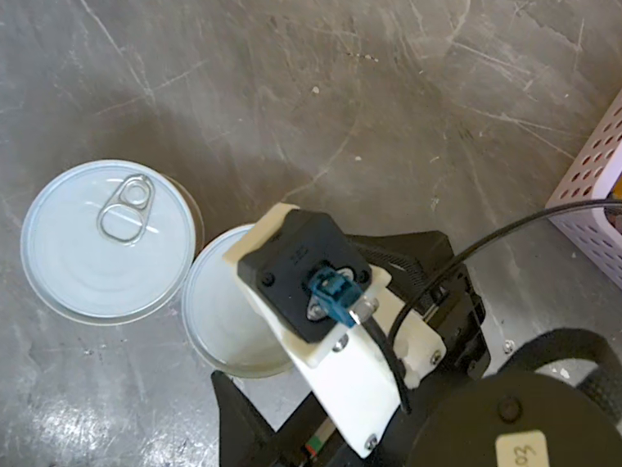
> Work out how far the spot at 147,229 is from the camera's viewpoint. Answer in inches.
11.7 inches
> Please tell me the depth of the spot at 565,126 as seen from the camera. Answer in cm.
38.2 centimetres
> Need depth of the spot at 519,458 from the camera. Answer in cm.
12.9 centimetres
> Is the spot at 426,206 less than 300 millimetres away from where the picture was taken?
no
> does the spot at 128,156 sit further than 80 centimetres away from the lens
no
